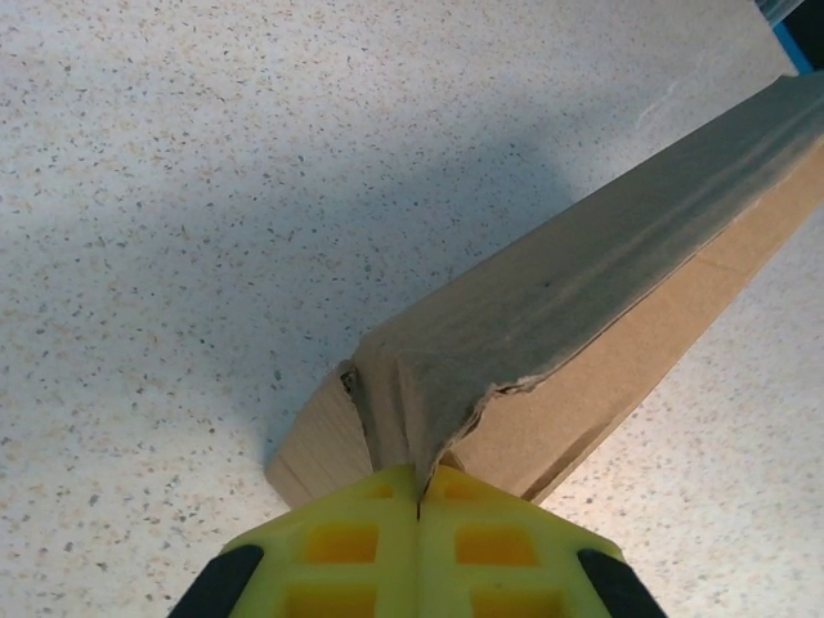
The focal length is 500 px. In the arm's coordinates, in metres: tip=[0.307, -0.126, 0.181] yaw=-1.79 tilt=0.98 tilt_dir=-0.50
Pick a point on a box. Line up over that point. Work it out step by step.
Box: at (505, 374)
Spot straight below the gripper: (285, 524)
Offset right in the picture: about 0.010 m
Offset up in the picture: about 0.020 m
Picture right, in the arm's axes = (cos(yaw), sin(yaw)) = (cos(-1.79), sin(-1.79)) = (-0.217, -0.976)
Picture up, in the arm's axes = (-sin(yaw), cos(yaw)) = (0.976, -0.217)
Move = offset right * picture right + offset up * picture up = 0.010 * (-0.217, -0.976) + 0.020 * (0.976, -0.217) = (0.017, -0.014) m
New position = tip + move = (0.307, -0.126) + (0.017, -0.014) = (0.324, -0.140) m
Length of the move = sqrt(0.017^2 + (-0.014)^2) = 0.022 m
Already lined up (within 0.02 m)? 0.022 >= 0.02, so no
